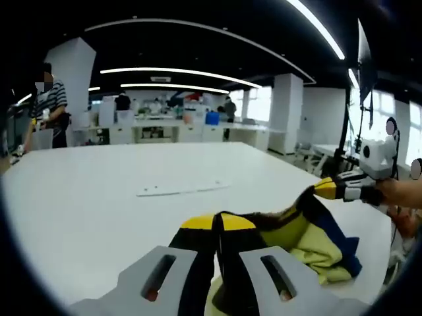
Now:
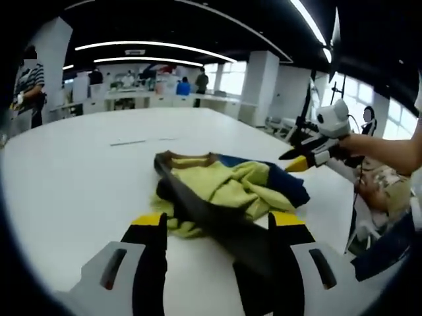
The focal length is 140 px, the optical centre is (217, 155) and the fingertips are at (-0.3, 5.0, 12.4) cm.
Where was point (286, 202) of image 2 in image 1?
[342, 269]
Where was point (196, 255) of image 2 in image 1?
out of view
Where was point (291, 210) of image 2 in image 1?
[347, 279]
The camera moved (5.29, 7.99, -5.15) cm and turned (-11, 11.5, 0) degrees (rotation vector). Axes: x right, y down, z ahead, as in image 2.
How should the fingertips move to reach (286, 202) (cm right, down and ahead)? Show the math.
Match in image 1: (342, 269)
Lens distortion: too large to triangulate
Depth ≈ 21.0 cm
Right of the camera ≈ 11.9 cm
Down from the camera ≈ 8.0 cm
From the fingertips = (right, down, depth) − fingertips = (11.9, 8.0, 21.0) − (-0.3, 5.0, 12.4) = (12.2, 3.0, 8.6) cm
Would the fingertips close on that exact spot? no
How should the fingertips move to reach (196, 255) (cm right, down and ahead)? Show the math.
Match in image 1: out of view, so can't triangulate
Depth ≈ 14.0 cm
Right of the camera ≈ -2.5 cm
Down from the camera ≈ 12.4 cm
From the fingertips = (right, down, depth) − fingertips = (-2.5, 12.4, 14.0) − (-0.3, 5.0, 12.4) = (-2.2, 7.4, 1.6) cm
Would the fingertips close on that exact spot? no
